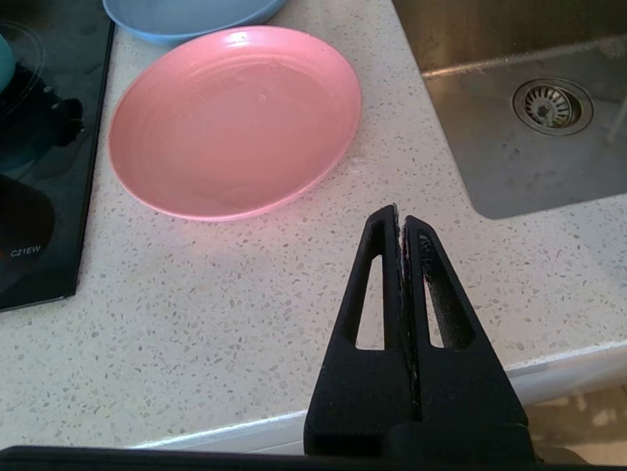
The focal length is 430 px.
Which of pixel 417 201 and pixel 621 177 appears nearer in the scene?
pixel 417 201

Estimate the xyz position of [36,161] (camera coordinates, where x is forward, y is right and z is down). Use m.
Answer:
(0.385, -0.235, -0.063)

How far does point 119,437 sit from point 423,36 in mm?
625

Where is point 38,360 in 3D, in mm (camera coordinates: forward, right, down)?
(293, -179, 82)

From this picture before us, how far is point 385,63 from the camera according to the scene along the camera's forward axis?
1.241ft

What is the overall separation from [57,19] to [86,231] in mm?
304

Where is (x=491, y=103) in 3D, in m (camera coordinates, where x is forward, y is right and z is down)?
(0.614, 0.268, -0.199)

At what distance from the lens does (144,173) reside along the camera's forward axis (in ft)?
1.11

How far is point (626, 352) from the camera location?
0.790ft

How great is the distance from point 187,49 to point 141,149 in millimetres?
113

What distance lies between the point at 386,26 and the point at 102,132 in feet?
0.92

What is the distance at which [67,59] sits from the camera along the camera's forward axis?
0.45m

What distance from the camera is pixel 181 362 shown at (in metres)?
0.28

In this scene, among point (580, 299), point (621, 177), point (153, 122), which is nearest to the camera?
point (580, 299)

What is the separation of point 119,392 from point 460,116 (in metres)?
0.55

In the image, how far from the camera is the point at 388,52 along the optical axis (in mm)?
385

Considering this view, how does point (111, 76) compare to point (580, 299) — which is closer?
point (580, 299)

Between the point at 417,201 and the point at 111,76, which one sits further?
the point at 111,76

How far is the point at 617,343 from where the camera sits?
233 millimetres

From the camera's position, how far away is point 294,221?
0.31 m

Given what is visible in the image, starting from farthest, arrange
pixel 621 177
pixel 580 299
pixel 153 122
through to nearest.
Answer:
pixel 621 177
pixel 153 122
pixel 580 299

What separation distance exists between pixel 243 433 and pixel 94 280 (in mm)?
154

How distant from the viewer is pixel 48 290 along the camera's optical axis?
1.031ft
